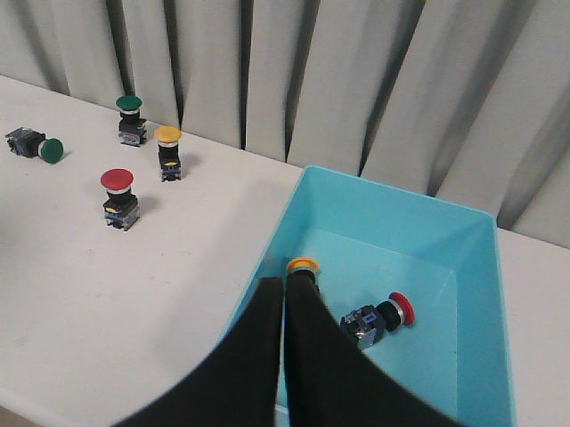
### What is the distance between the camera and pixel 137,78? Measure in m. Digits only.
0.740

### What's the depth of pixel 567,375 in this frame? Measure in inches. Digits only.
19.7

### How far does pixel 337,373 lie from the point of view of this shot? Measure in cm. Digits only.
7.0

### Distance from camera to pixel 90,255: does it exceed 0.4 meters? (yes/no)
Yes.

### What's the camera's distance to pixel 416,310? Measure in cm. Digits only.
54.5

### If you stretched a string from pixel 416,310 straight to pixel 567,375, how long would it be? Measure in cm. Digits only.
17.6

